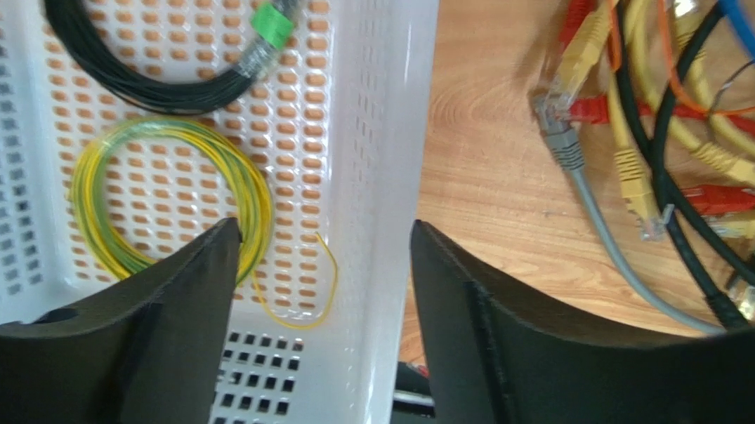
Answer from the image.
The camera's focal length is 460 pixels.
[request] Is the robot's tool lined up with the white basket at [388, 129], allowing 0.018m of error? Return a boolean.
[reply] false
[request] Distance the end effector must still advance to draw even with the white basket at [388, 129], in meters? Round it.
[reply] 0.03m
